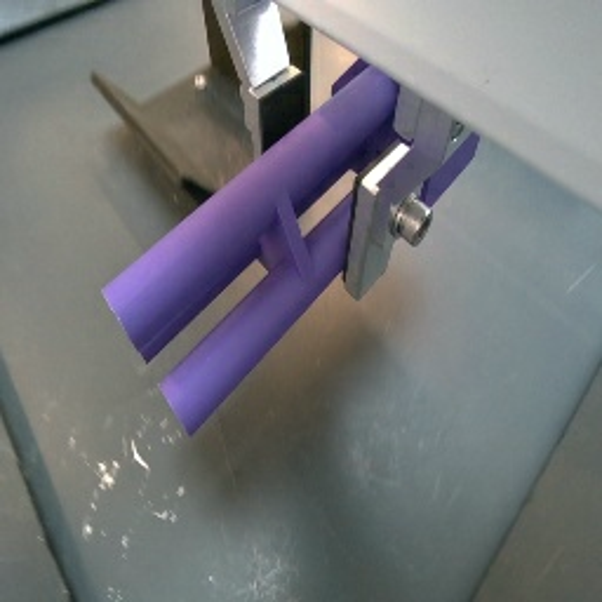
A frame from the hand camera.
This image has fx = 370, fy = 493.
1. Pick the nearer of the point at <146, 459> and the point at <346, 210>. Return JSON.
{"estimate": "point at <346, 210>"}
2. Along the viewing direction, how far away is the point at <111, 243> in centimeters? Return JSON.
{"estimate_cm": 23.7}
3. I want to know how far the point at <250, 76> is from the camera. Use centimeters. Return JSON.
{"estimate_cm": 13.5}
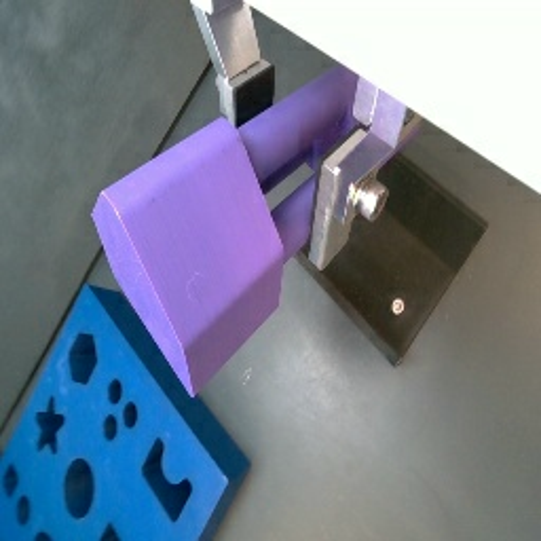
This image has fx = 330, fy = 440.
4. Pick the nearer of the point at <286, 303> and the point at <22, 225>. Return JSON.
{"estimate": "point at <286, 303>"}
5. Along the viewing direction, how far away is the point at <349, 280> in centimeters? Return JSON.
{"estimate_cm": 30.4}
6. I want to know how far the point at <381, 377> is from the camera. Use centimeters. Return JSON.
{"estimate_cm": 29.0}
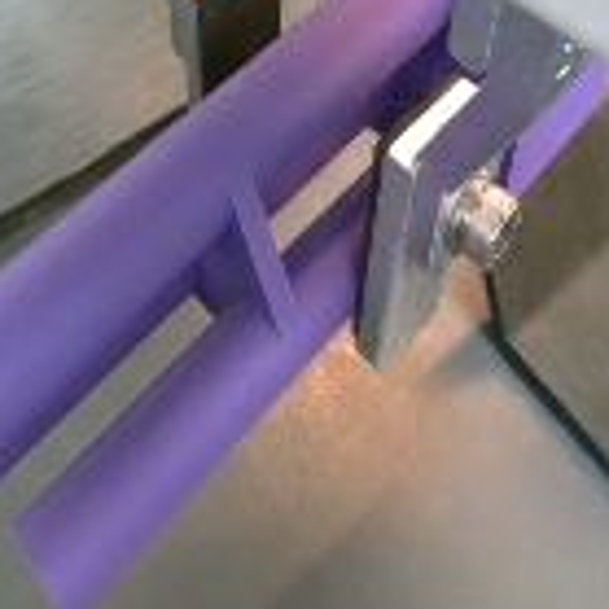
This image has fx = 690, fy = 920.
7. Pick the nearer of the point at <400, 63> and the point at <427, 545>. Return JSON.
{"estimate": "point at <400, 63>"}
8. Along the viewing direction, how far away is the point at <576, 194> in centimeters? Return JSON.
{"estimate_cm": 27.1}
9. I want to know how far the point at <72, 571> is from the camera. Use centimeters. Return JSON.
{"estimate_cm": 10.3}
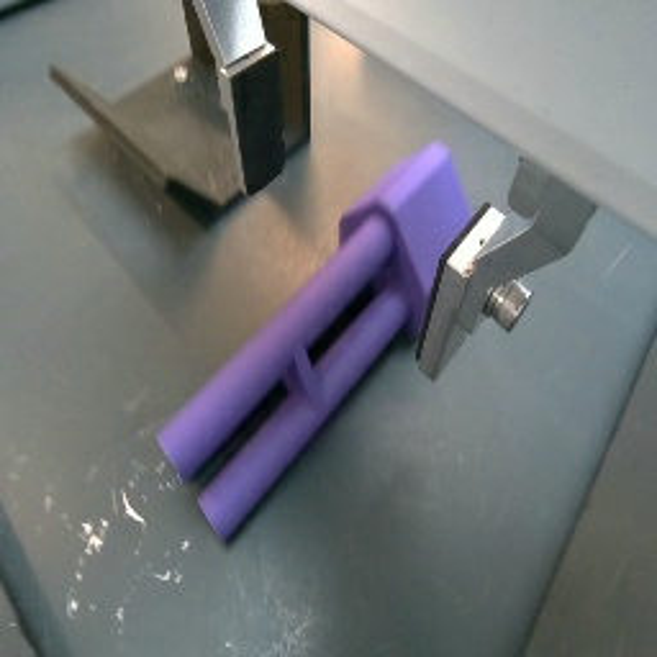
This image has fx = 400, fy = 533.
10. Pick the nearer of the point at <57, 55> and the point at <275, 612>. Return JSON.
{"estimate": "point at <275, 612>"}
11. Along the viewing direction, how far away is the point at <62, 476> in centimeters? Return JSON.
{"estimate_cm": 16.4}
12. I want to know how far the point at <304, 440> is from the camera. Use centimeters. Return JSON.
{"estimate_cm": 16.1}
